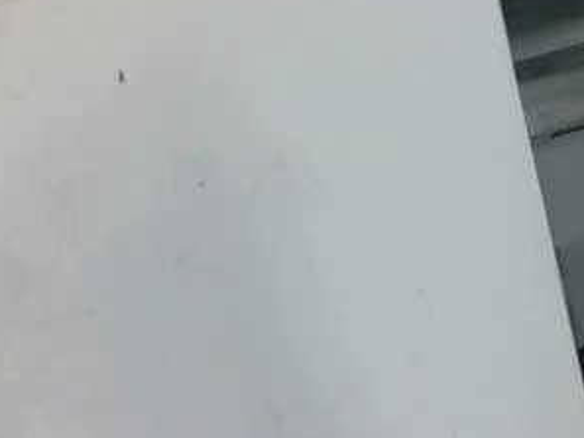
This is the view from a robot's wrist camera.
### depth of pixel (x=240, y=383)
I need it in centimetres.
43.4

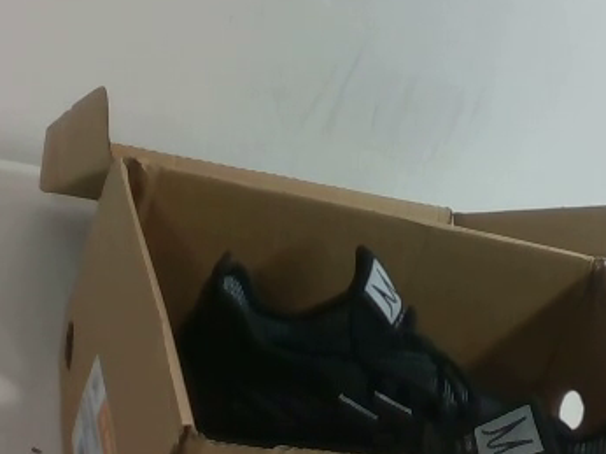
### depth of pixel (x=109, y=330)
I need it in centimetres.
48.2

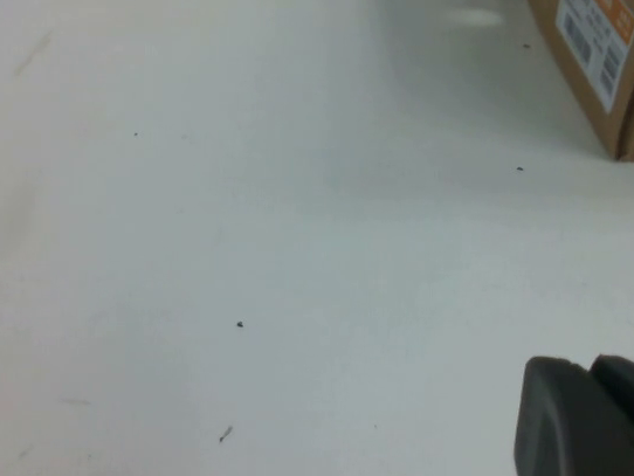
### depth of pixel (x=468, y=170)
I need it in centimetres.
36.5

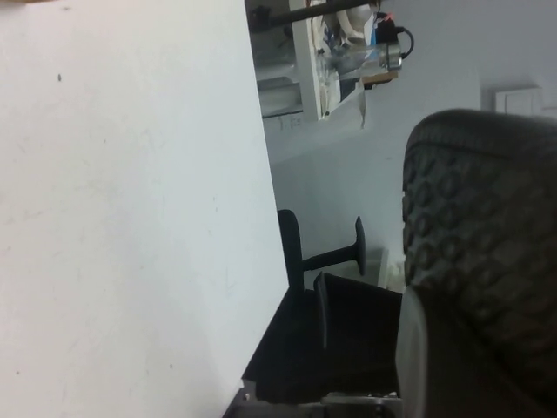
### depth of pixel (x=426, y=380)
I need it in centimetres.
7.3

